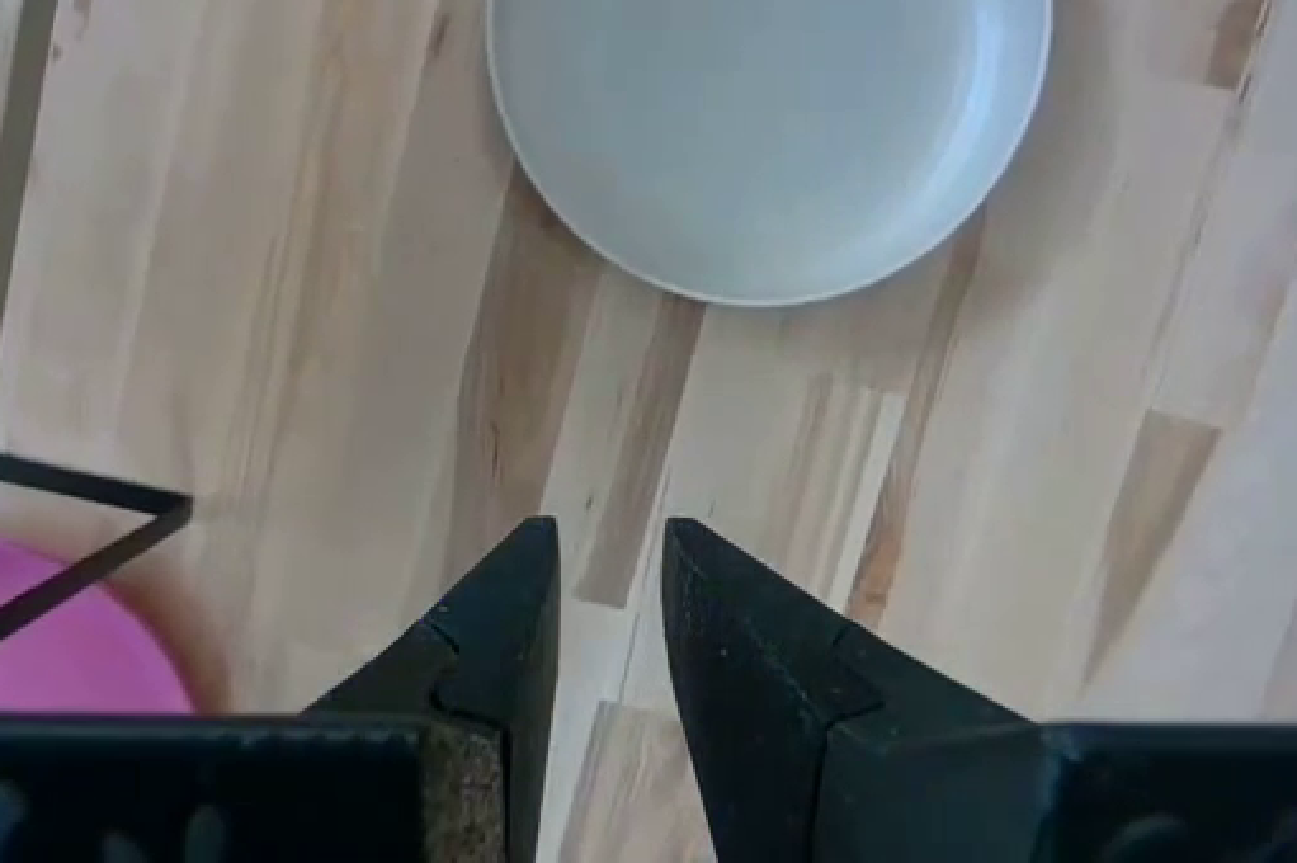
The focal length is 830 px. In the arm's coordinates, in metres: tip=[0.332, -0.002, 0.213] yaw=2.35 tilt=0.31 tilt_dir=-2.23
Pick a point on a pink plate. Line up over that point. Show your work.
Pink plate: at (87, 663)
Going straight down, the gripper lands at: (597, 435)
Error right in the picture ≈ -0.213 m
Error up in the picture ≈ -0.096 m
Picture right, in the arm's axes = (cos(yaw), sin(yaw)) = (cos(2.35), sin(2.35)) = (-0.703, 0.711)
Picture up, in the arm's axes = (-sin(yaw), cos(yaw)) = (-0.711, -0.703)
Move = error right × picture right + error up × picture up = -0.213 × (-0.703, 0.711) + (-0.096) × (-0.711, -0.703) = (0.218, -0.084) m
Target = tip + move = (0.332, -0.002) + (0.218, -0.084) = (0.550, -0.086) m
Distance to move = √(0.218² + (-0.084)²) = 0.234 m
Lined up before the move (within 0.02 m)? 0.234 ≥ 0.02, so no
